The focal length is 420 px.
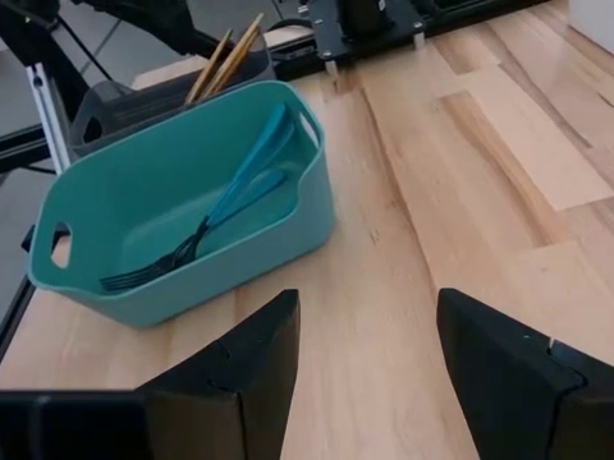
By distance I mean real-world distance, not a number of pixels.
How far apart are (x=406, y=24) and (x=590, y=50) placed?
0.636ft

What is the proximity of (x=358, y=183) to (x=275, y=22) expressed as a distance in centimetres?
43.3

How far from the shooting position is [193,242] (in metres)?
0.33

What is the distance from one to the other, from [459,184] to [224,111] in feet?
0.65

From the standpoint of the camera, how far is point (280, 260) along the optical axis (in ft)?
0.97

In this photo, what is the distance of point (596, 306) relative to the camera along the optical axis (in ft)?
0.72

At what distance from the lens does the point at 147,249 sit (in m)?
0.36

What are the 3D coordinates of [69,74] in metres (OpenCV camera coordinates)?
(-0.276, -0.181, 0.500)

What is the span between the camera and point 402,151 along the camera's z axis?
1.178 ft

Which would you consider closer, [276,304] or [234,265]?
[276,304]

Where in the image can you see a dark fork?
[155, 267]

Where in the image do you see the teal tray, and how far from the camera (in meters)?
(186, 288), 0.279 meters

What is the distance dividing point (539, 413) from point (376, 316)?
19.8cm

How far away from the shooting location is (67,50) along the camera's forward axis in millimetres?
534

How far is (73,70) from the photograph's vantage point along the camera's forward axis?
50.2 centimetres

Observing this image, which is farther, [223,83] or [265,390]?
[223,83]

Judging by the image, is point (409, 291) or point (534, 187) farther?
point (534, 187)

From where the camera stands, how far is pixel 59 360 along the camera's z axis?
1.040 ft

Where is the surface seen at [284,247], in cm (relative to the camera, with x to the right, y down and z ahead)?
(-1.5, 1.2, 28.4)
